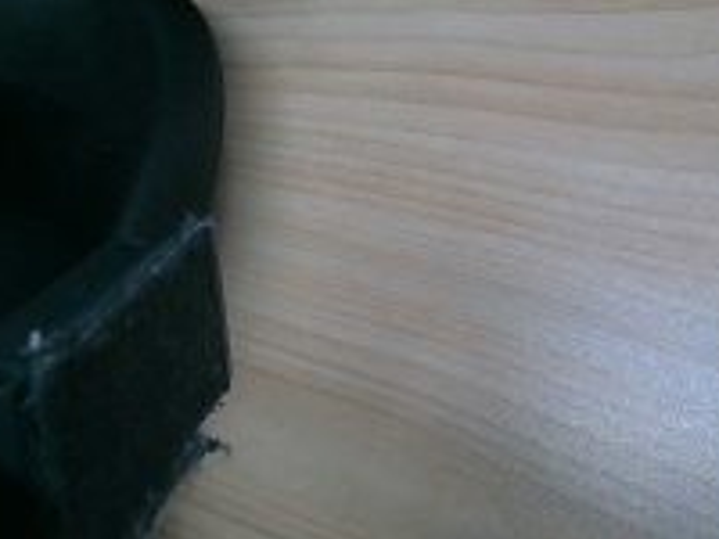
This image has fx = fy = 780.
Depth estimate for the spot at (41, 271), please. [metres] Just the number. 0.156
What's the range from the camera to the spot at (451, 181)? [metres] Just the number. 0.162
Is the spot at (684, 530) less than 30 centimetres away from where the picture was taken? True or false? True.
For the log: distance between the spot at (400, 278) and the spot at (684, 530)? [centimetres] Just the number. 6.8
